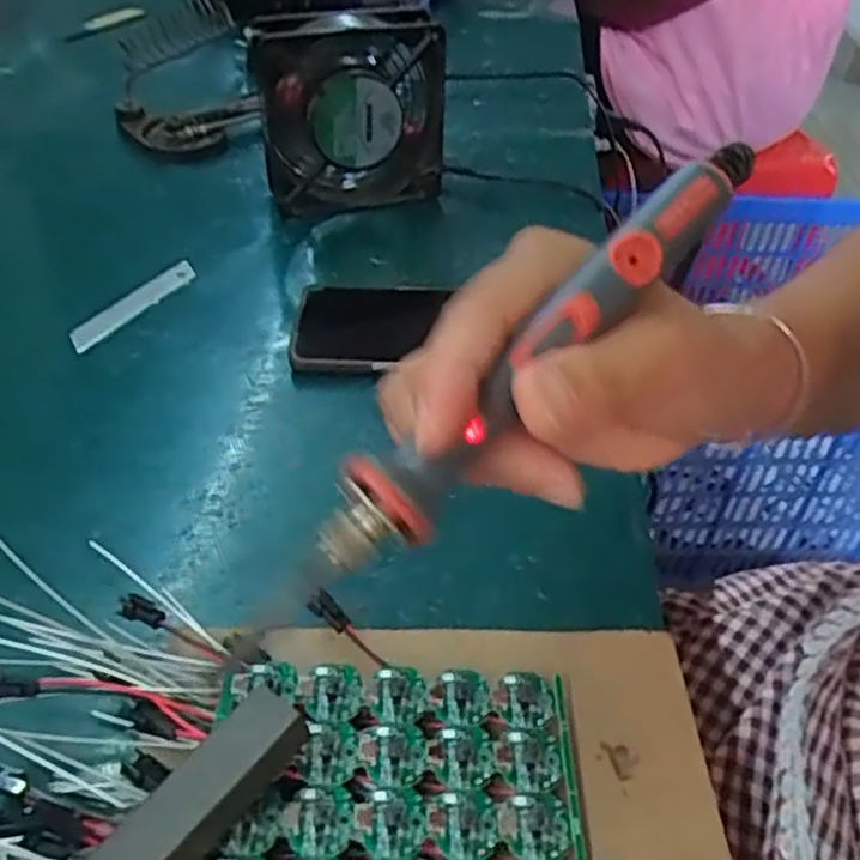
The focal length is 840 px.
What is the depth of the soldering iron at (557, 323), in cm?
21.6
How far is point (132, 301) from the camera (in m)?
0.512
